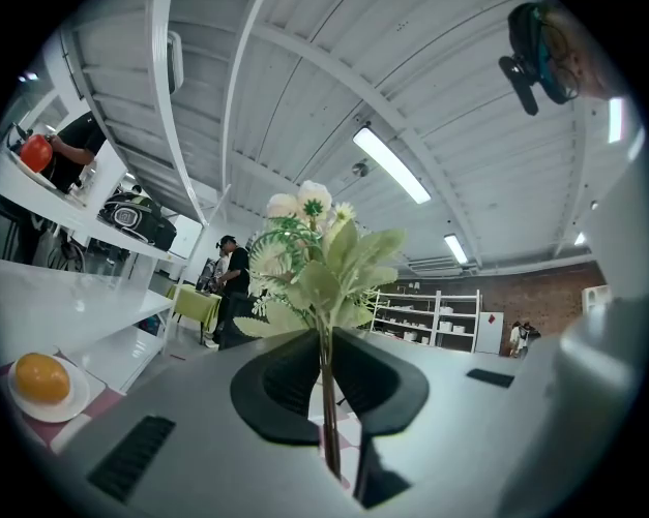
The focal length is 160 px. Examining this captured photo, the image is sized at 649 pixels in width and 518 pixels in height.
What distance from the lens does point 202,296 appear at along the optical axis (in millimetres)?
1682

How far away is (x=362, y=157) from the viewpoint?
5.850 ft

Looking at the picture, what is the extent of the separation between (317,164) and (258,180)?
52.52 inches

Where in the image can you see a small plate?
[80,396]

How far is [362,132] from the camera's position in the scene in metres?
1.17

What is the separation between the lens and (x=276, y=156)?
2087 millimetres

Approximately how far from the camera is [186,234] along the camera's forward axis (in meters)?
3.57

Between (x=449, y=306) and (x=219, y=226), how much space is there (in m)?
6.85

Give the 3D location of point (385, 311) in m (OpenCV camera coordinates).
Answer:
(2.031, 1.771, 4.887)

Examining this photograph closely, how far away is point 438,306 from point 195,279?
6.53 metres

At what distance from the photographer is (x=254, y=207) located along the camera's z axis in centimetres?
376.4

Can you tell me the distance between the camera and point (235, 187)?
3.07 metres

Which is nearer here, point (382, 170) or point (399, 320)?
point (382, 170)

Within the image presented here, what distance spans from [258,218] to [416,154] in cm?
409.2

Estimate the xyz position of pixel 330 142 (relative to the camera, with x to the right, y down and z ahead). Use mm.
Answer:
(80, -1473, 1679)

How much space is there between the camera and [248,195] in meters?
3.30

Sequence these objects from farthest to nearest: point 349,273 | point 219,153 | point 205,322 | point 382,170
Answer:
point 382,170
point 205,322
point 219,153
point 349,273

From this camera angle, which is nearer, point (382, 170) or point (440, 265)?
point (382, 170)
